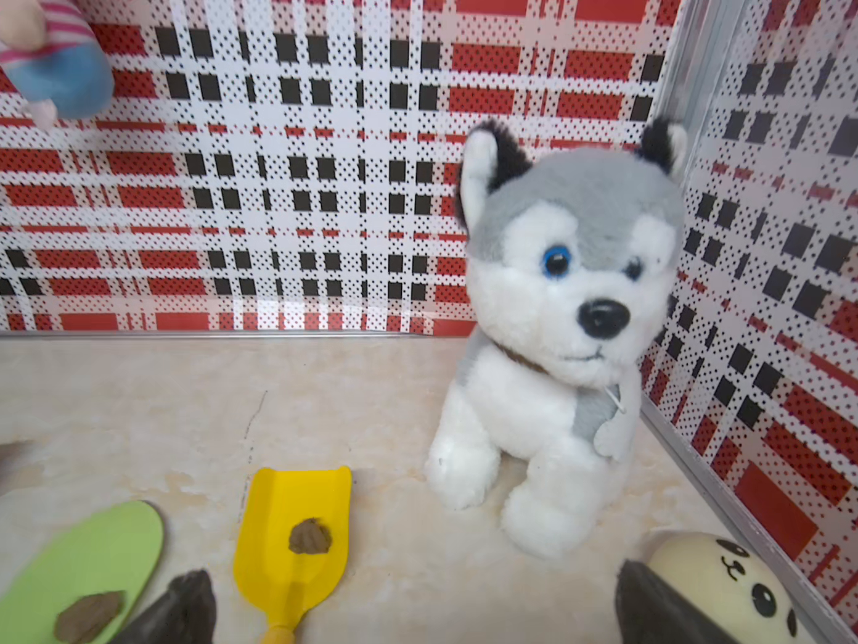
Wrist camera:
[INFO] gripper advance to level with the husky plush @ column 550, row 319: 12.6 centimetres
[INFO] sensor-to-small cream toy @ column 724, row 590 distance: 21.6 centimetres
[INFO] L/R offset from the jaws to the husky plush @ column 550, row 319: Right: 6.6 centimetres
[INFO] lateral correction for the small cream toy @ column 724, row 590: Right
[INFO] Wrist-cam up/down from the gripper axis toward the husky plush @ column 550, row 319: Up
